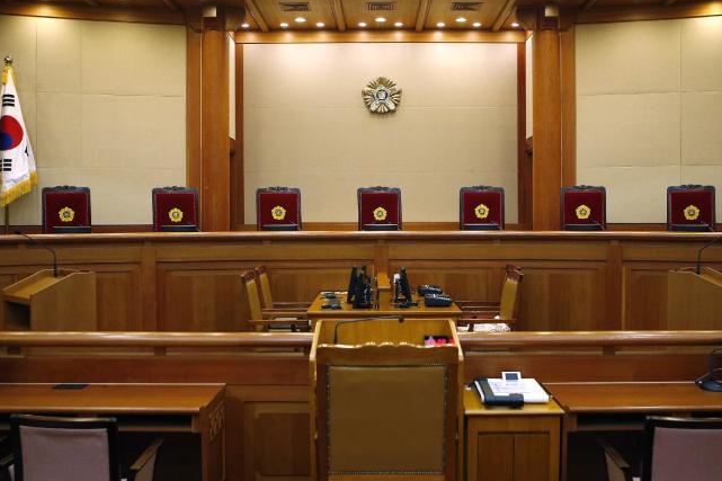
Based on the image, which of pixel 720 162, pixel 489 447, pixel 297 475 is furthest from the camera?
pixel 720 162

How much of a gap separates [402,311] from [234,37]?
20.3 feet

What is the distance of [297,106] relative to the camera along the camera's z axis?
9.59 m

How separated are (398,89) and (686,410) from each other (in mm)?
7589

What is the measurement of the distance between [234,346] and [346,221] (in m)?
6.66

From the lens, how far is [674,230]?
646 centimetres

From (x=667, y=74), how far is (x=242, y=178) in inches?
235

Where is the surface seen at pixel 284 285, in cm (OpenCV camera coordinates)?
(-69, 41, 592)

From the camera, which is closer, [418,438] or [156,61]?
[418,438]

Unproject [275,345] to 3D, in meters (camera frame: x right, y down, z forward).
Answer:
(-0.39, 0.48, 2.99)

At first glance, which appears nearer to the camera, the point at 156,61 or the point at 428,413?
the point at 428,413

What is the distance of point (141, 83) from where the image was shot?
339 inches

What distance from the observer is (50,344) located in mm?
2994

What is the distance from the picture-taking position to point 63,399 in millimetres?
2809

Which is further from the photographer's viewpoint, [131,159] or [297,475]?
[131,159]

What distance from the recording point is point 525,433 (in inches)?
102

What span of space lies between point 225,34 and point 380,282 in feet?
15.9

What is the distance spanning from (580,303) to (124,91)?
631cm

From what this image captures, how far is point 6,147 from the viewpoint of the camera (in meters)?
8.00

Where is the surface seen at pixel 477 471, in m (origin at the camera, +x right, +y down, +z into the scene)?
(0.47, 0.92, 2.60)

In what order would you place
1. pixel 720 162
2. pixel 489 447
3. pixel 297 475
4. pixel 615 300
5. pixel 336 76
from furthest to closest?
pixel 336 76, pixel 720 162, pixel 615 300, pixel 297 475, pixel 489 447

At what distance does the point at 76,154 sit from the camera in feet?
27.9

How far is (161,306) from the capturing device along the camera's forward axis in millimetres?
5779
